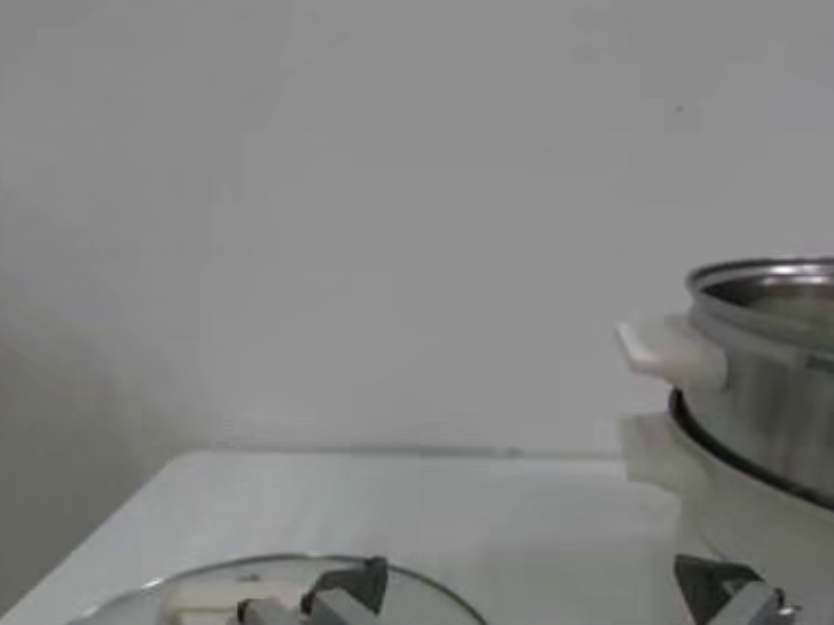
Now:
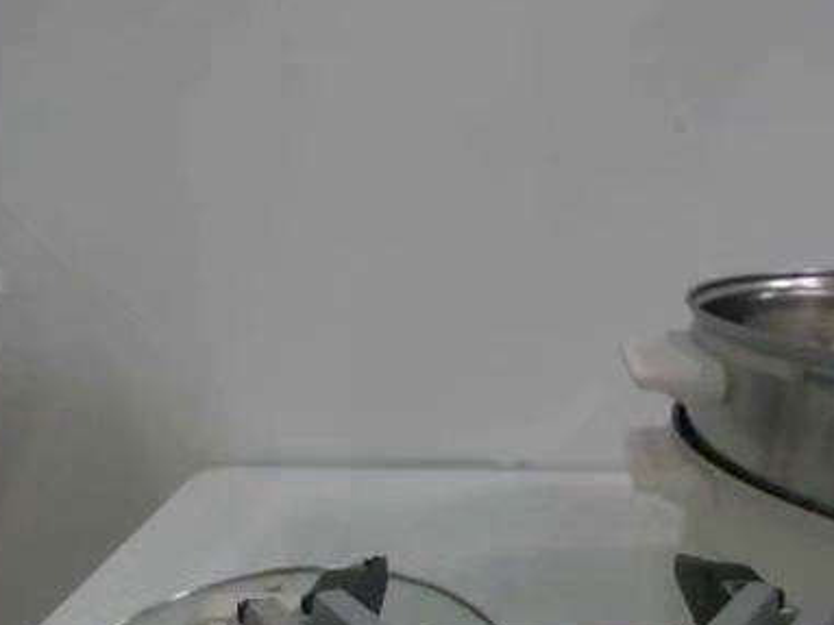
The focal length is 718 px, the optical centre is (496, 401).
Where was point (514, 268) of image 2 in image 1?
[507, 251]
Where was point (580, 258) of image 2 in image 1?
[574, 241]
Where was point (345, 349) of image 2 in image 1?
[331, 331]
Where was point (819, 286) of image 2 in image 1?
[824, 273]
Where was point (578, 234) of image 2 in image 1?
[573, 216]
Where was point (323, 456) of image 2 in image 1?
[308, 441]
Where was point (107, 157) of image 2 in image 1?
[87, 128]
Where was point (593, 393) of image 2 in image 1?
[586, 380]
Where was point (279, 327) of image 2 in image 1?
[264, 308]
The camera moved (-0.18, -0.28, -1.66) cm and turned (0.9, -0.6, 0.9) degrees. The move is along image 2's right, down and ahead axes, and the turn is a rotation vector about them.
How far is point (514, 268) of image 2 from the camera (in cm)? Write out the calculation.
Same point in image 1: (507, 251)
Lens distortion: small
With the camera's turn undone = (507, 251) rotated by (-0.9, 0.6, -0.9) degrees = (512, 262)
Disparity in y = 262 - 268 = -6 px, too small to triangulate
Depth ≈ 66.8 cm
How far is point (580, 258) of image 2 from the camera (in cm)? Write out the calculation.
Same point in image 1: (574, 241)
Lens distortion: small
With the camera's turn undone = (574, 241) rotated by (-0.9, 0.6, -0.9) degrees = (579, 251)
Disparity in y = 251 - 258 = -7 px, too small to triangulate
Depth ≈ 66.4 cm
